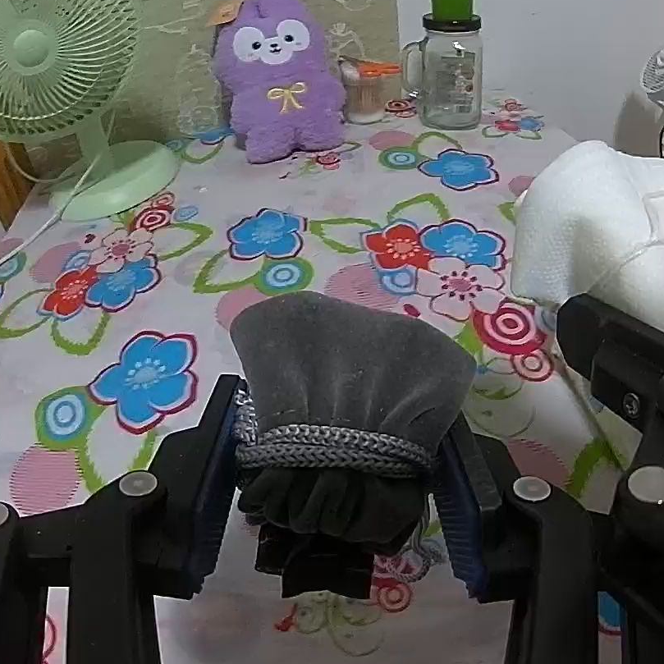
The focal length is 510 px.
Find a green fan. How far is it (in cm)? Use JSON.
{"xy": [34, 28], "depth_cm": 35.5}
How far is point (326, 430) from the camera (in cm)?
8.6
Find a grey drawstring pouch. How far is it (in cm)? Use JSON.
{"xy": [349, 405], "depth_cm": 9.1}
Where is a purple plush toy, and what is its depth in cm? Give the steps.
Location: (272, 61)
Opposite edges: (230, 91), (326, 60)
Apparent size = √((326 - 230)² + (91 - 60)²) = 101 px
Actual size ≈ 11.7 cm
Distance from the camera = focal length · actual size / apparent size = 510 · 11.7 / 101 = 59.1 cm
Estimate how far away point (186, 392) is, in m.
0.318
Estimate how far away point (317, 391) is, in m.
0.093
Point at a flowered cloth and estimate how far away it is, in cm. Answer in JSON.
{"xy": [98, 346], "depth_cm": 35.9}
